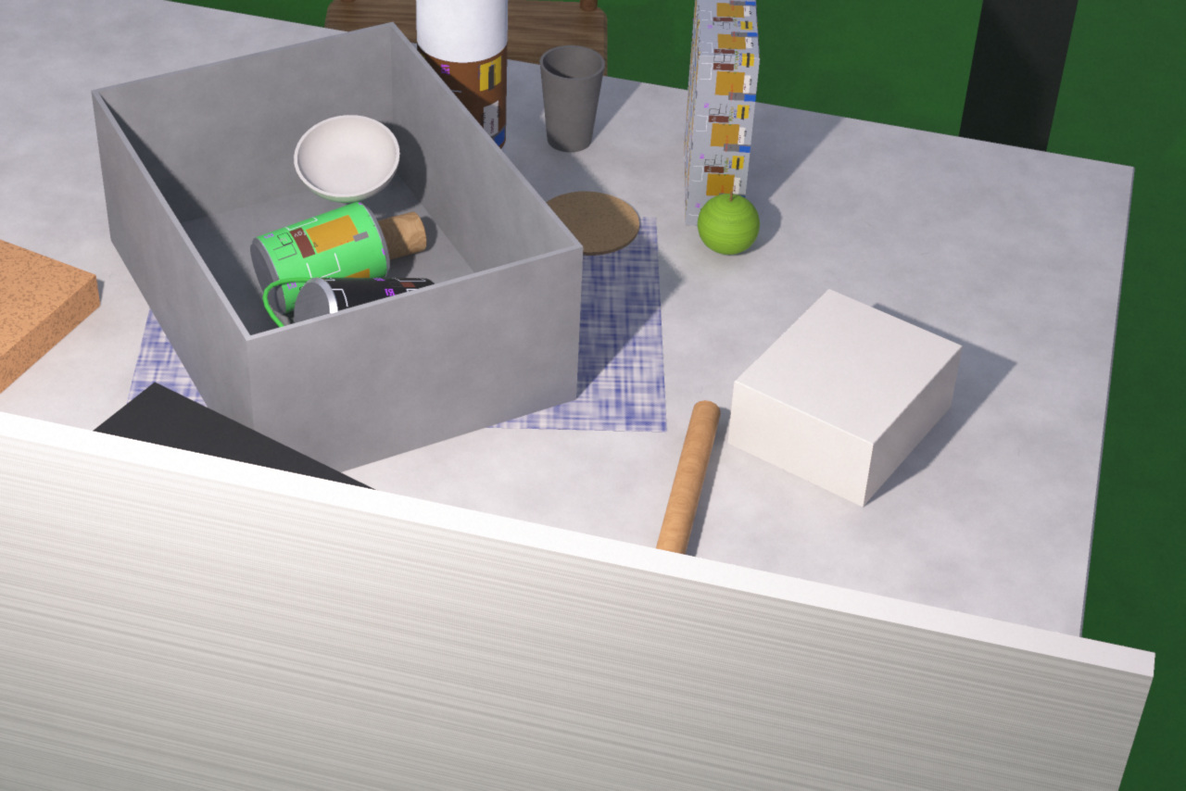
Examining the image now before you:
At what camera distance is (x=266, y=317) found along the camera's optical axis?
198.8 centimetres

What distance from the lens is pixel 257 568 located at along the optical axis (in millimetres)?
1406

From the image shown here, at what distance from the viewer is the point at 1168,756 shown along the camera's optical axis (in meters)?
2.87

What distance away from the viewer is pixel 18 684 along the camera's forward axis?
5.091 feet

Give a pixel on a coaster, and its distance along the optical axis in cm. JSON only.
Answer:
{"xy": [597, 220], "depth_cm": 212.2}

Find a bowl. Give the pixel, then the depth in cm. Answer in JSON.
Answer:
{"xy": [346, 158], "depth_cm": 202.4}

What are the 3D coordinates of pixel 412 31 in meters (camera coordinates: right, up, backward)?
(-0.279, 0.562, -3.321)

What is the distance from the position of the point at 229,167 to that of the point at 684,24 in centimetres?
230.2

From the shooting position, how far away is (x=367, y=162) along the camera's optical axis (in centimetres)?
202.2

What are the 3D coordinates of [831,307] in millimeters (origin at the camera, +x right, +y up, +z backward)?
(213, 78, -1920)

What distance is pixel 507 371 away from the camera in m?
1.86

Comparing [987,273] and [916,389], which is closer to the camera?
[916,389]

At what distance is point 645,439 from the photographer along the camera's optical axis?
1.88m

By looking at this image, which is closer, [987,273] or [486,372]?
[486,372]

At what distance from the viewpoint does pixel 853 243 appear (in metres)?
2.12

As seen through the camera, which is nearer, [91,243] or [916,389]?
[916,389]

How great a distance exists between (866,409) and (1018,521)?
0.16m

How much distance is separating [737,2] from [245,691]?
0.91 m

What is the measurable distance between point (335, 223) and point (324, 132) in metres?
0.12
